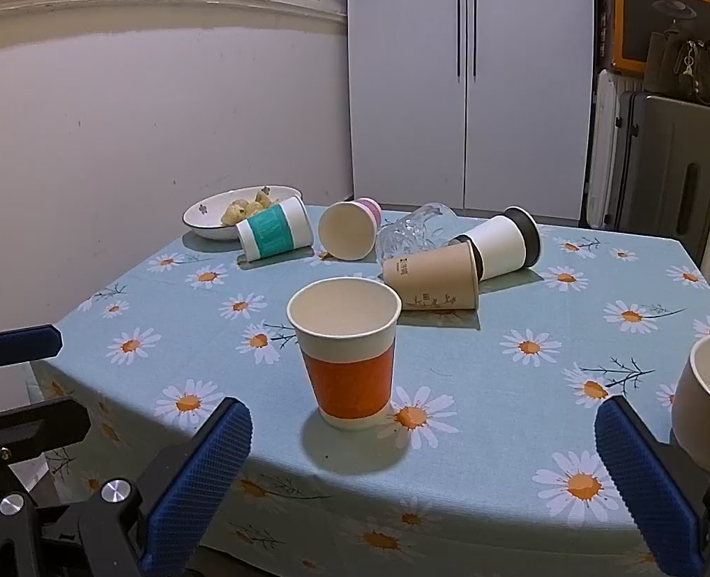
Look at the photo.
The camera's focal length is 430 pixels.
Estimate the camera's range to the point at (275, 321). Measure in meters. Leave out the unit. 0.439
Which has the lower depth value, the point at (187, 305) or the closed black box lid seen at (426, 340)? Not found.
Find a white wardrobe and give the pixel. (468, 10)
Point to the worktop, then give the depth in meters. (565, 324), 0.383m
